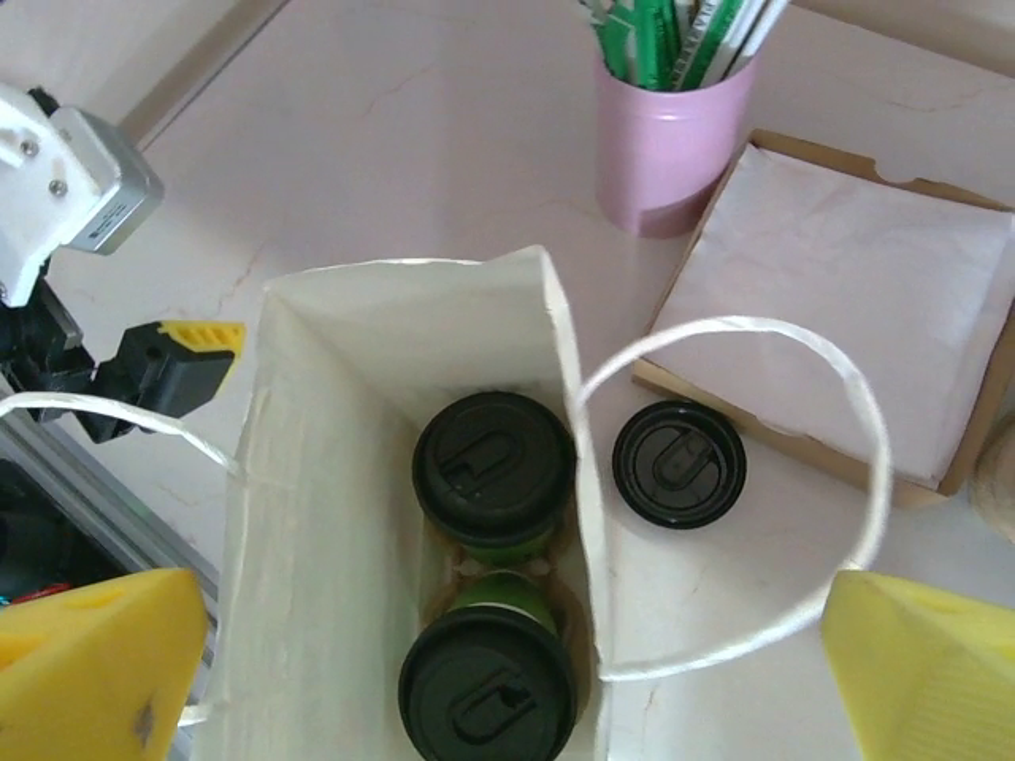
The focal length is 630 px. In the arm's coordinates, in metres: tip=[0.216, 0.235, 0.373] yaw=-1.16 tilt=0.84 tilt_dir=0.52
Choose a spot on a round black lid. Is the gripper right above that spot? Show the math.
Round black lid: pixel (495, 458)
Going straight down, the gripper lands at: (574, 615)
Error right in the image ≈ -0.036 m
Error up in the image ≈ 0.076 m
Image right, in the arm's axes = (cos(yaw), sin(yaw)) = (cos(-1.16), sin(-1.16)) = (0.399, -0.917)
Image up, in the arm's axes = (-sin(yaw), cos(yaw)) = (0.917, 0.399)
Move = error right × image right + error up × image up = -0.036 × (0.399, -0.917) + 0.076 × (0.917, 0.399) = (0.055, 0.063) m
Target = tip + move = (0.216, 0.235) + (0.055, 0.063) = (0.271, 0.298) m
Length of the move = √(0.055² + 0.063²) = 0.084 m
Lined up (within 0.02 m)? 0.084 ≥ 0.02, so no
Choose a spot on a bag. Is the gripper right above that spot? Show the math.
Bag: pixel (368, 347)
Going straight down, the gripper lands at: (574, 615)
Error right in the image ≈ -0.089 m
Error up in the image ≈ 0.118 m
Image right, in the arm's axes = (cos(yaw), sin(yaw)) = (cos(-1.16), sin(-1.16)) = (0.399, -0.917)
Image up, in the arm's axes = (-sin(yaw), cos(yaw)) = (0.917, 0.399)
Move = error right × image right + error up × image up = -0.089 × (0.399, -0.917) + 0.118 × (0.917, 0.399) = (0.073, 0.129) m
Target = tip + move = (0.216, 0.235) + (0.073, 0.129) = (0.289, 0.364) m
Length of the move = √(0.073² + 0.129²) = 0.148 m
Lined up (within 0.02 m)? 0.148 ≥ 0.02, so no
